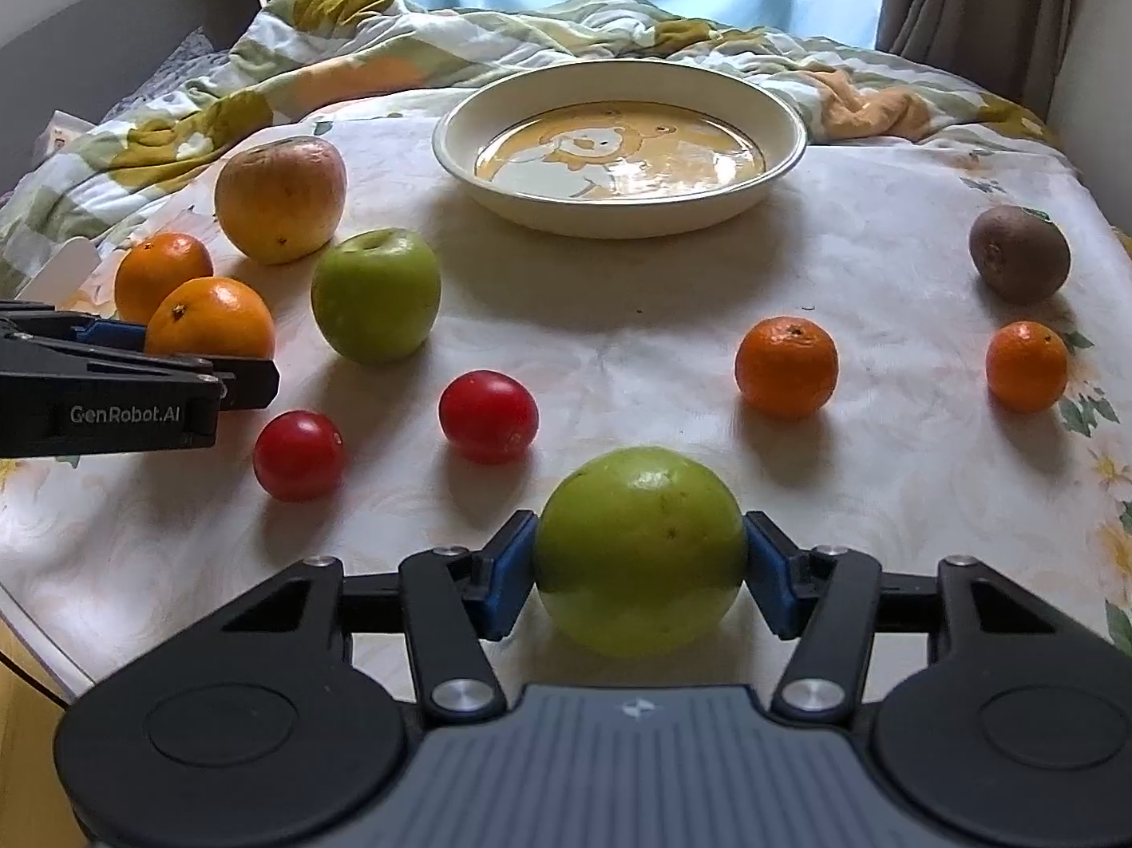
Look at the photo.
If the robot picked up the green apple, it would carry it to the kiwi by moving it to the right in the frame.
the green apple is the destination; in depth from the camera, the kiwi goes closer
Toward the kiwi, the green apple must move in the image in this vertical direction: up.
